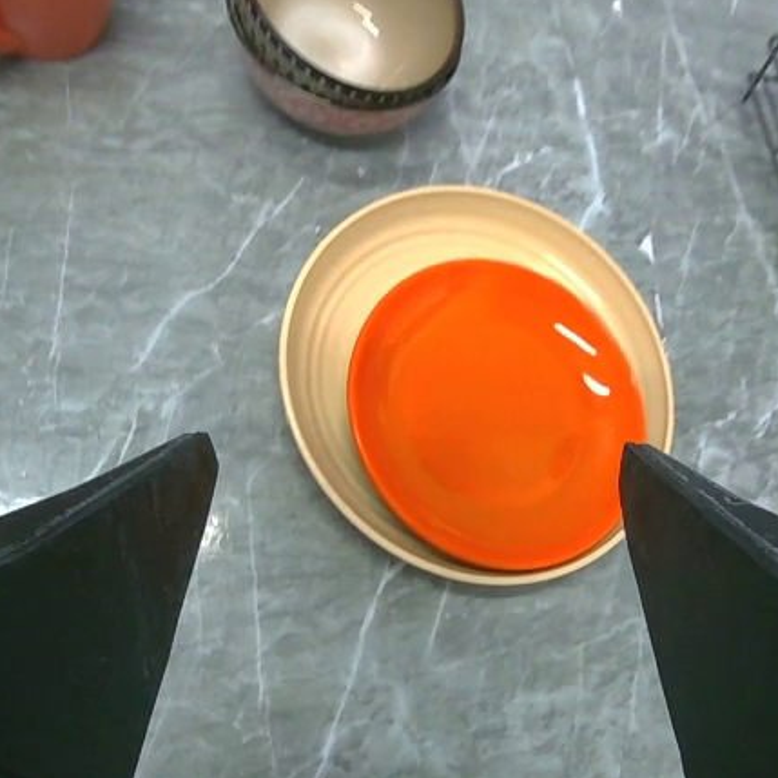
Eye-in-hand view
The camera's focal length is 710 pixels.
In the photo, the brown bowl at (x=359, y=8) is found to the left of the gripper.
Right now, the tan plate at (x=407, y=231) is 23.3 cm from the gripper tips.
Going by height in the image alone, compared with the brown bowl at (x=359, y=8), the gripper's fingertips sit lower.
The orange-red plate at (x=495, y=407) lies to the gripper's right.
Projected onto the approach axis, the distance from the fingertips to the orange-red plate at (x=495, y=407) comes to 12.4 cm.
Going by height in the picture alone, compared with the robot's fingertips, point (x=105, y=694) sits lower.
